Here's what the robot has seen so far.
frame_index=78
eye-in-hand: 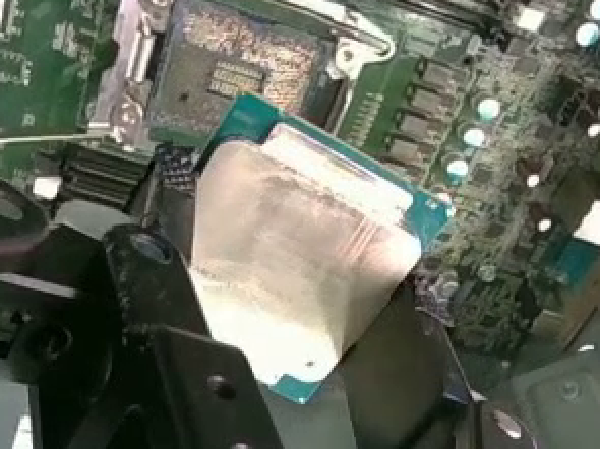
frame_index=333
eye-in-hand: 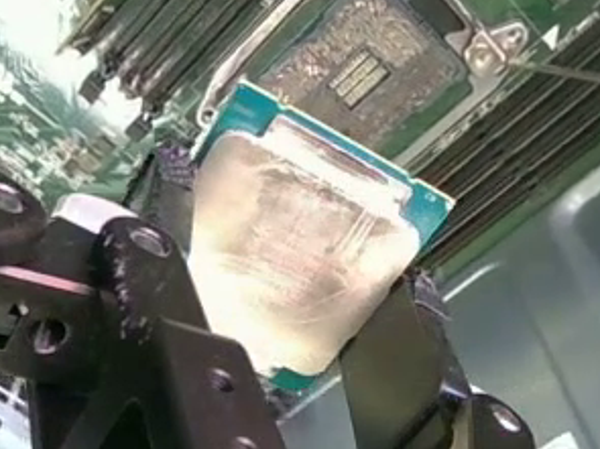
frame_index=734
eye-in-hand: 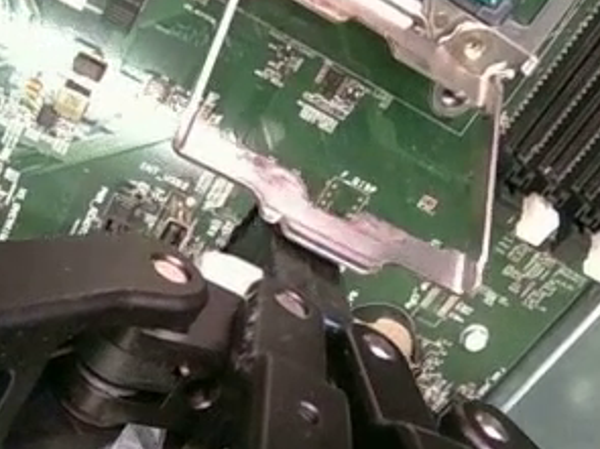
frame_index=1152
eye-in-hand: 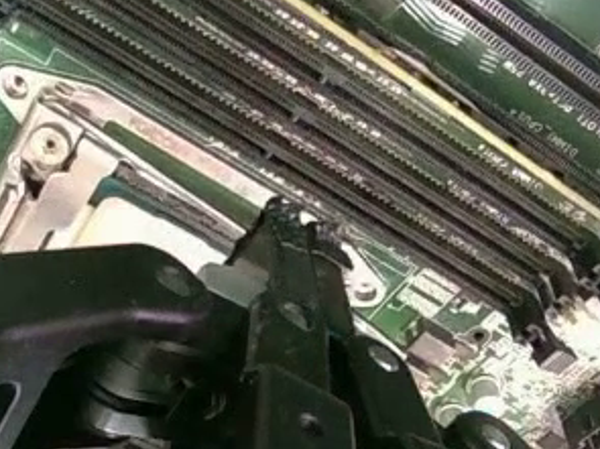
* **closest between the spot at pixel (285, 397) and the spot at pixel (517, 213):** the spot at pixel (285, 397)
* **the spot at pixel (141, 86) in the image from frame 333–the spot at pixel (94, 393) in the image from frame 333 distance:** 20 centimetres
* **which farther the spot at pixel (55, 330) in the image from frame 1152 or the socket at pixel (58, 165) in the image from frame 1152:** the socket at pixel (58, 165) in the image from frame 1152
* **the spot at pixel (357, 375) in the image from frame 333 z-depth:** 15 centimetres
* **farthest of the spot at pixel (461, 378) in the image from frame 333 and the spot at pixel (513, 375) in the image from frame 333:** the spot at pixel (513, 375) in the image from frame 333
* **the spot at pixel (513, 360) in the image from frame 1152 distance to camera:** 21 centimetres
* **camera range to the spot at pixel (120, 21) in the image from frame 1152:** 16 centimetres
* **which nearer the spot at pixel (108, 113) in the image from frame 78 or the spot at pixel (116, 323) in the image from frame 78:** the spot at pixel (116, 323) in the image from frame 78
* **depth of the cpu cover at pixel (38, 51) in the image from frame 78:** 30 centimetres
